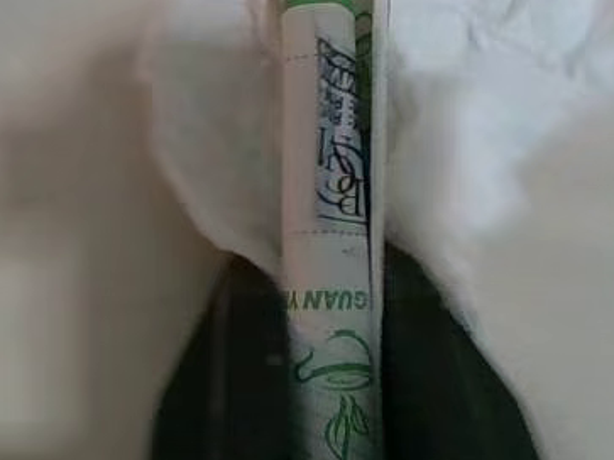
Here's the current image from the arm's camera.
Operator: What distance separates the wrapper at column 334, row 161 from the camera, in inches?
Robot: 3.6 inches
Operator: What distance separates the surface at column 175, row 75 from the camera, in inches?
Robot: 3.8 inches
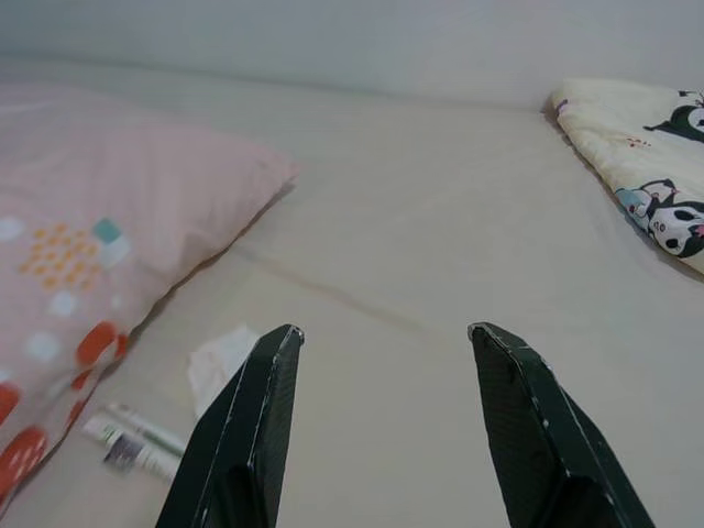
Operator: What distance separates the crumpled white tissue at column 219, row 355 from the camera, in inches?
Robot: 17.4 inches
Operator: What distance separates the surface at column 371, row 79 from the camera, in inches?
Robot: 36.2 inches
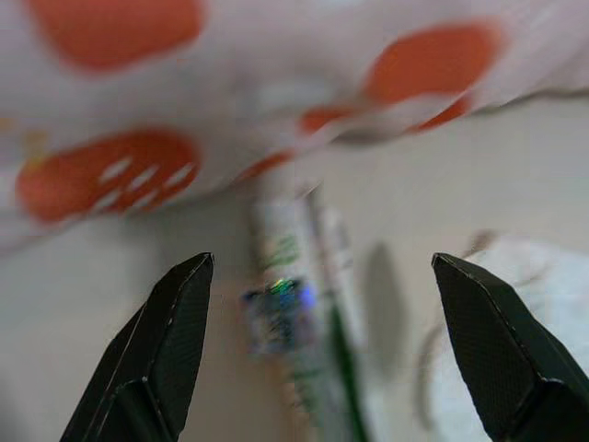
Operator: What distance separates the blurred white tube at column 295, row 323 from the camera, in inches?
Robot: 5.0 inches
Operator: What distance separates the surface at column 317, row 253 from the camera, in inches?
Robot: 5.3 inches
